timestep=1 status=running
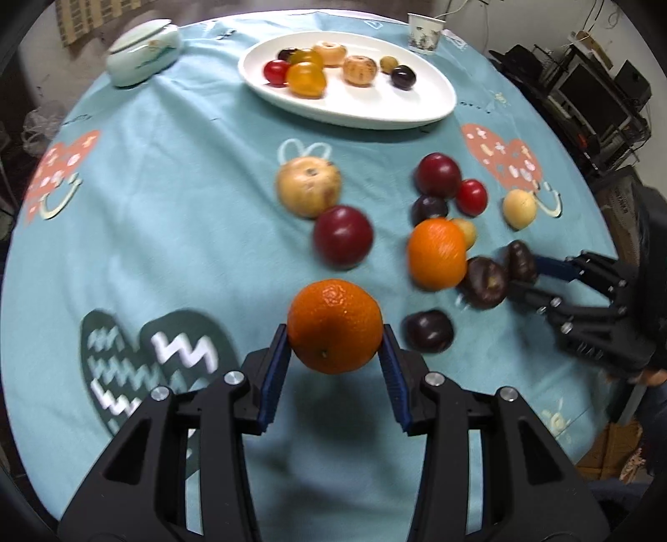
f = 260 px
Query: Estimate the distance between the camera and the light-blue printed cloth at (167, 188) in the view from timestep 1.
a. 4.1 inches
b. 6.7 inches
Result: b
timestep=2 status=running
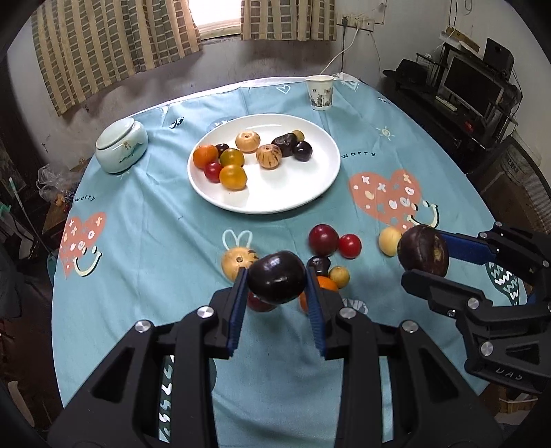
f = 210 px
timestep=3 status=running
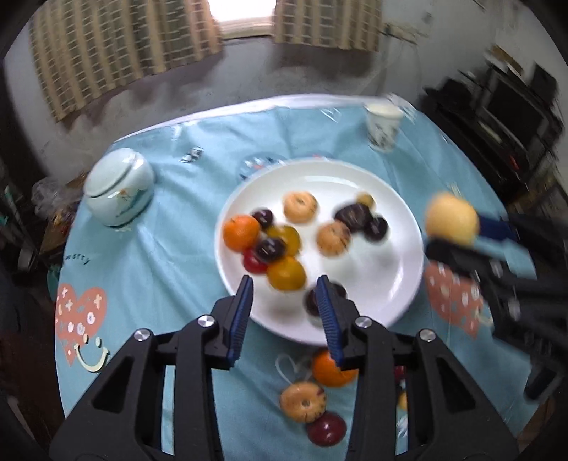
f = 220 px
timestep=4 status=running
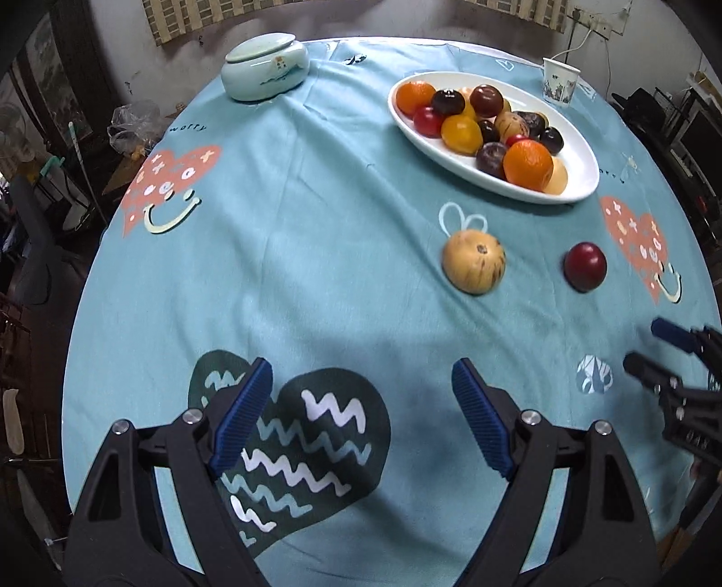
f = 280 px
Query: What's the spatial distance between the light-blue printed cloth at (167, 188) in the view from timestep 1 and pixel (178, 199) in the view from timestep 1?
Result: 0.7 inches
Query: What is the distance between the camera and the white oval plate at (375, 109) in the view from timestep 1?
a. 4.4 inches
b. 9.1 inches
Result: b
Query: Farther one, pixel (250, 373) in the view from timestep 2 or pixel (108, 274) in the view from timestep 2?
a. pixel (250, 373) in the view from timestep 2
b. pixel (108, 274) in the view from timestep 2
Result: b
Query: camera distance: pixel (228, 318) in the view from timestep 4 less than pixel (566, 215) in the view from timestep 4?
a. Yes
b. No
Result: a
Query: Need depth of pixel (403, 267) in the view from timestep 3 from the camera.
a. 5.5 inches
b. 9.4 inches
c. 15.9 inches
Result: b
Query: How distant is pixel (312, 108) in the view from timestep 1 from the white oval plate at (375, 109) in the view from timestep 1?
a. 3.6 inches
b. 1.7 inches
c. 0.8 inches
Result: a
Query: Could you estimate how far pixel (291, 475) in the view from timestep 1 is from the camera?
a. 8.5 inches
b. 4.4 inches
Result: b
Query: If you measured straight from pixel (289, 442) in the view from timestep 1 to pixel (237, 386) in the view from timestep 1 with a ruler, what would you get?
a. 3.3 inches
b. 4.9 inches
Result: a
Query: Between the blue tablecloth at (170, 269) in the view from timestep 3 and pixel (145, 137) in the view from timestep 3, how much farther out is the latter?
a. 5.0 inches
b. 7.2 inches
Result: b
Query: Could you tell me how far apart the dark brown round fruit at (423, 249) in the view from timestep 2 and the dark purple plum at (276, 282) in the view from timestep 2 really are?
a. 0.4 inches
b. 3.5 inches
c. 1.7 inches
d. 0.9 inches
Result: b
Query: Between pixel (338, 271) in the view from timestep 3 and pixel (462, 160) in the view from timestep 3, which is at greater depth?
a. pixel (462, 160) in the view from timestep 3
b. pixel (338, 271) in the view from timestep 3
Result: a
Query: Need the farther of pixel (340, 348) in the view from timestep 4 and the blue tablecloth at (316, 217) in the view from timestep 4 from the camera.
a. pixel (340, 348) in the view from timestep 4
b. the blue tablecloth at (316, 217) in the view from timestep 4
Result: b
